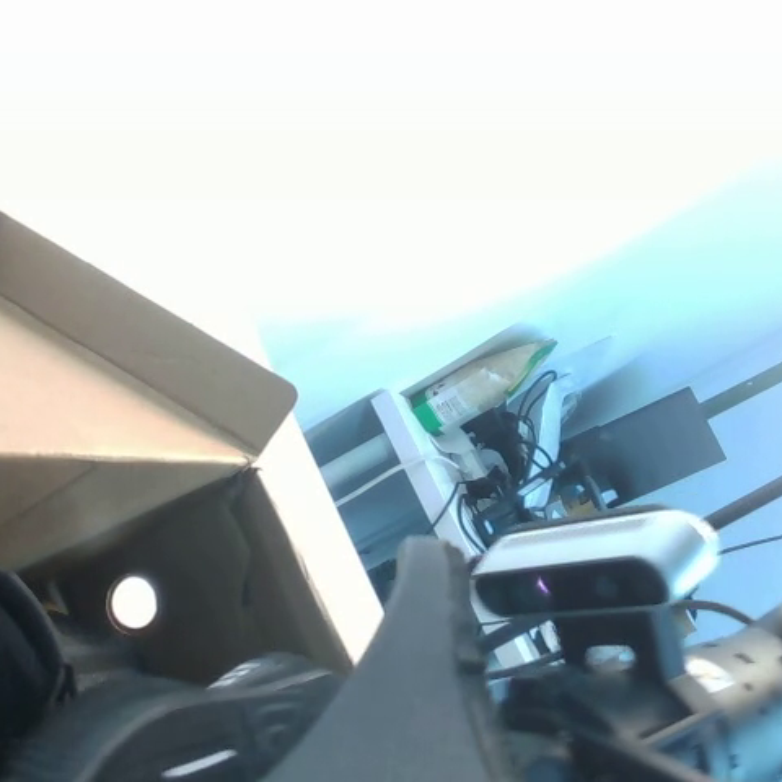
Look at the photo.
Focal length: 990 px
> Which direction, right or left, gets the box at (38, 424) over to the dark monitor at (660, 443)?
right
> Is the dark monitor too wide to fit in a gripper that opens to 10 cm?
yes
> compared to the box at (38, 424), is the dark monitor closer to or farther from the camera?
farther
